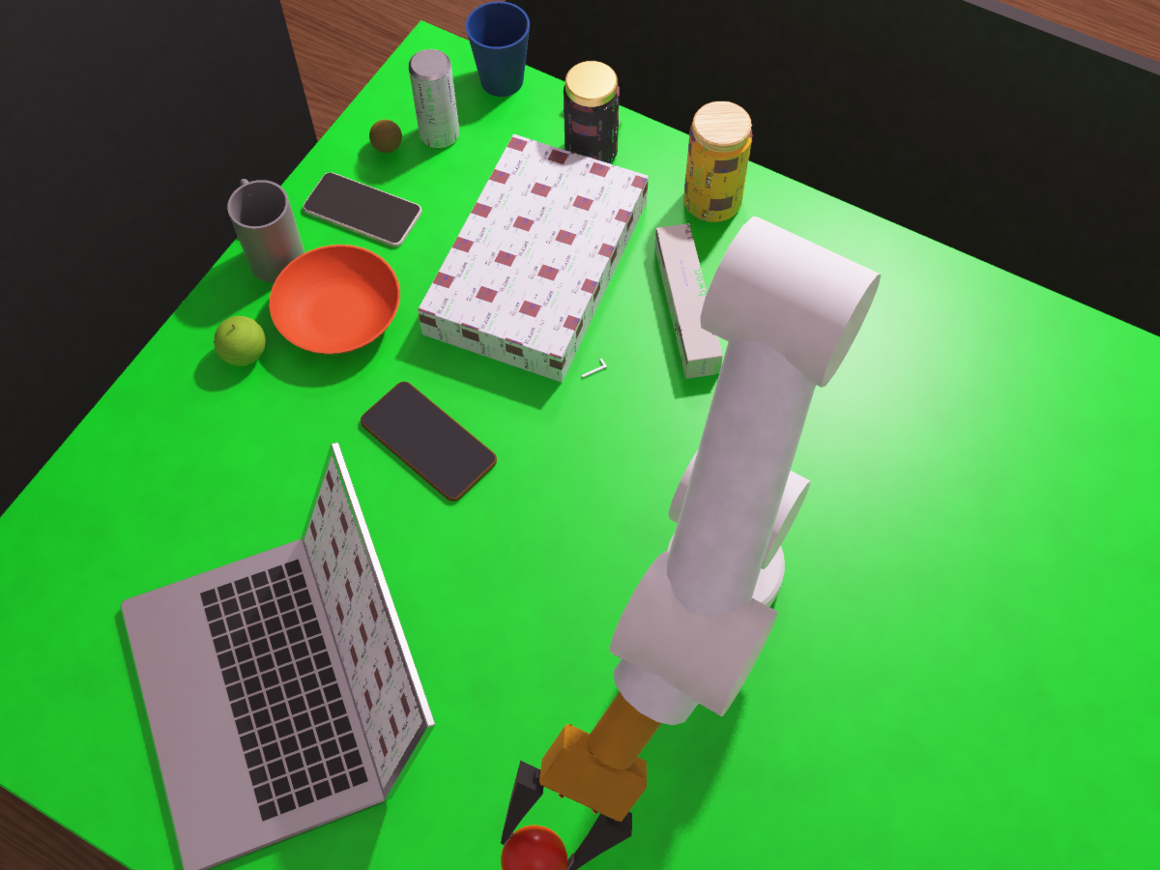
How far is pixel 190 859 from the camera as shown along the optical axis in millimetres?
1351

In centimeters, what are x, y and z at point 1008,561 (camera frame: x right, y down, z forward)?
(47.6, 14.0, 150.9)

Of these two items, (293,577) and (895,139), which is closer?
(293,577)

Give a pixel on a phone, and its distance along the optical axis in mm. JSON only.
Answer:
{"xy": [362, 209], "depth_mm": 1736}

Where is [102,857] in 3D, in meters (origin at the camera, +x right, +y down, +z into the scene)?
(-0.703, 0.623, 2.003)

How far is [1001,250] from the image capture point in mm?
2012

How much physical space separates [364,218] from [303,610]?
53.1 centimetres

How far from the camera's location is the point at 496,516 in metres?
1.539

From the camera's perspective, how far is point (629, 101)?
2.179 m

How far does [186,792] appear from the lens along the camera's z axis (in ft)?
4.536

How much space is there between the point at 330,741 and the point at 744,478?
0.591 meters

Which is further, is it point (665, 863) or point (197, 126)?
point (197, 126)

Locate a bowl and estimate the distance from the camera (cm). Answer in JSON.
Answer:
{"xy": [334, 299], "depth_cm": 167.6}

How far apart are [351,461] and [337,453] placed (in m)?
0.211

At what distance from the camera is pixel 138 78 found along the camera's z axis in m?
1.852

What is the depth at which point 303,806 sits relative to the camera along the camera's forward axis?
137.5 centimetres

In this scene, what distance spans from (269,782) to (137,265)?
3.146 ft

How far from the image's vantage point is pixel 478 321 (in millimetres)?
1598

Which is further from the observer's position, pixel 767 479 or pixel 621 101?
pixel 621 101
